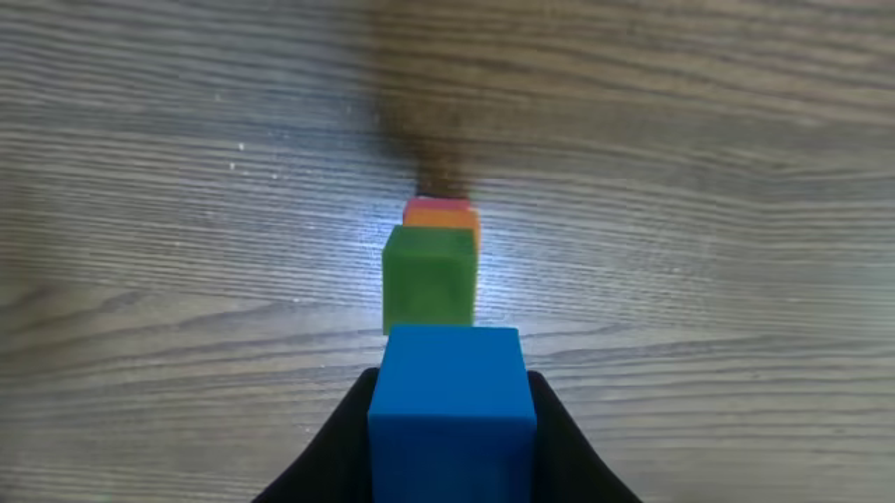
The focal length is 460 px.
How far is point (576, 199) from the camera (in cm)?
22.3
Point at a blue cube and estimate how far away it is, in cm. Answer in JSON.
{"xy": [452, 424], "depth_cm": 7.3}
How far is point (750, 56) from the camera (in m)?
0.203
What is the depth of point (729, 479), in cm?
28.0
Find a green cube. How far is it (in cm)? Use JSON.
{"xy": [430, 256], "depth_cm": 12.6}
